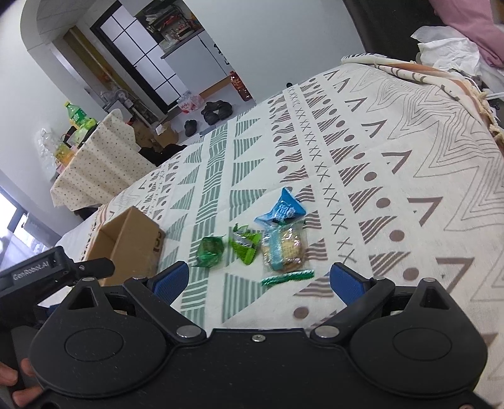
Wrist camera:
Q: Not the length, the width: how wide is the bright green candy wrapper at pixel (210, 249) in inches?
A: 1.4 inches, roughly.
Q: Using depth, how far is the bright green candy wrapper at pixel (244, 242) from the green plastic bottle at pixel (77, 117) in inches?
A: Around 46.5 inches, point to point.
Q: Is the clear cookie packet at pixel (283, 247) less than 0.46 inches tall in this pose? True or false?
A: false
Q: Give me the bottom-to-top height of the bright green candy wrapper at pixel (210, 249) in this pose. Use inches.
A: It's 1.3 inches tall.
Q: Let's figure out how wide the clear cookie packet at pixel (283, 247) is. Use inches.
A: I'd say 2.0 inches.
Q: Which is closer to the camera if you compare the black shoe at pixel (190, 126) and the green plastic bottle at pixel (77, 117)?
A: Going with the green plastic bottle.
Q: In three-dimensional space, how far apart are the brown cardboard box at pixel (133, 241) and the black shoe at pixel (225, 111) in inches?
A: Close to 66.1 inches.
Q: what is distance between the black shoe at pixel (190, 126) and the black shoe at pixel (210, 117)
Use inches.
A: They're about 10.8 inches apart.
